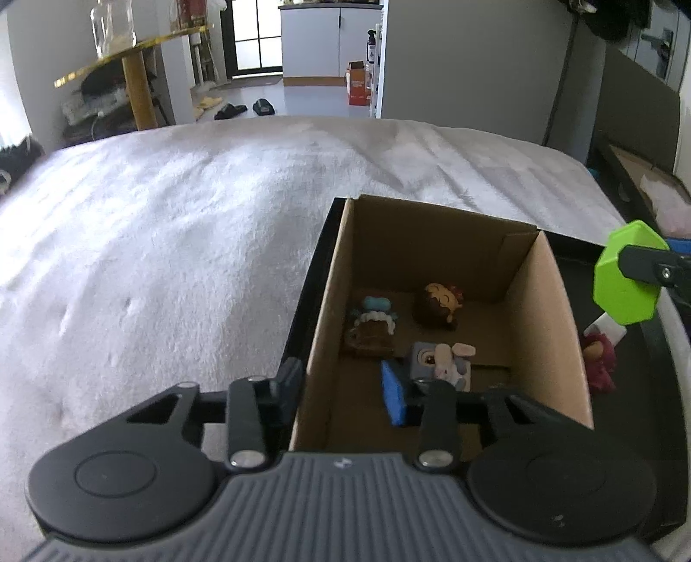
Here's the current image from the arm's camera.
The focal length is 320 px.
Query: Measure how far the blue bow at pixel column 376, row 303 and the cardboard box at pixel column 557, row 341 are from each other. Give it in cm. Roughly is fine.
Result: 14 cm
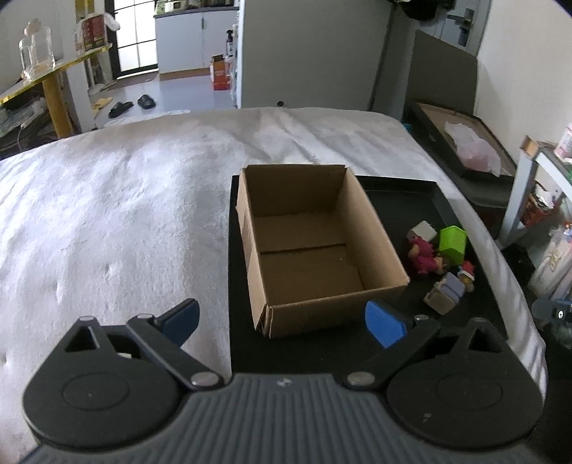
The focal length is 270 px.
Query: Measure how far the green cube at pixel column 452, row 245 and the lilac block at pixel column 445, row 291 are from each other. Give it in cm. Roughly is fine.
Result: 9 cm
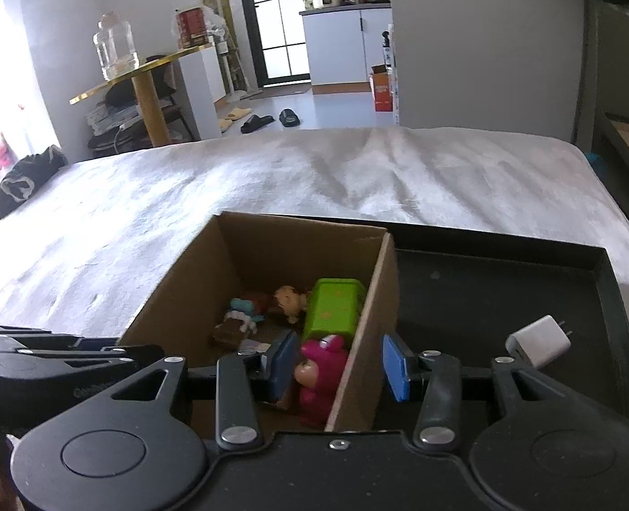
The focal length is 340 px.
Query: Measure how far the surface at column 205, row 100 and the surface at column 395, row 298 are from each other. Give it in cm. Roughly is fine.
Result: 198 cm
